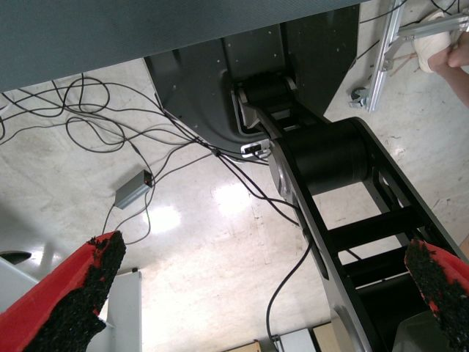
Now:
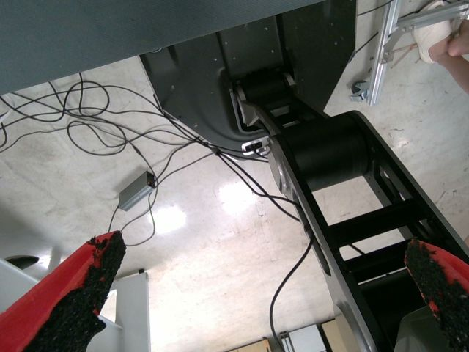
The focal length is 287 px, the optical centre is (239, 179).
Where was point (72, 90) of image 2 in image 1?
[73, 86]
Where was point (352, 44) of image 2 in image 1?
[354, 51]
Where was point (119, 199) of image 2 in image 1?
[115, 196]
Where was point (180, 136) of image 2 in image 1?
[179, 136]
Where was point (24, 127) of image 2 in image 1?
[22, 121]
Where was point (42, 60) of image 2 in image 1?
[57, 56]
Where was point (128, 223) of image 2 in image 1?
[123, 221]
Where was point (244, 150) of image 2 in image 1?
[243, 152]
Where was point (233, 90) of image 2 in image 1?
[234, 92]
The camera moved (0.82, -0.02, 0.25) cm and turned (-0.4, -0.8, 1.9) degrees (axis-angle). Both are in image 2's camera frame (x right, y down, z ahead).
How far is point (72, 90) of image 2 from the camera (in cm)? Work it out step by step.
Match in image 1: (73, 86)
Lens distortion: small
Without the rotation = (73, 86) rotated by (0.4, 0.8, -1.9) degrees = (75, 90)
Shift in x = 75 - 72 = 3 px, too small to triangulate
Depth by eye ≈ 107.5 cm
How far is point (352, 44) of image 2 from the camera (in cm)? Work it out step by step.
Match in image 1: (354, 51)
Lens distortion: small
Without the rotation = (354, 51) rotated by (0.4, 0.8, -1.9) degrees = (355, 44)
Shift in x = 355 - 352 = 3 px, too small to triangulate
Depth by eye ≈ 86.9 cm
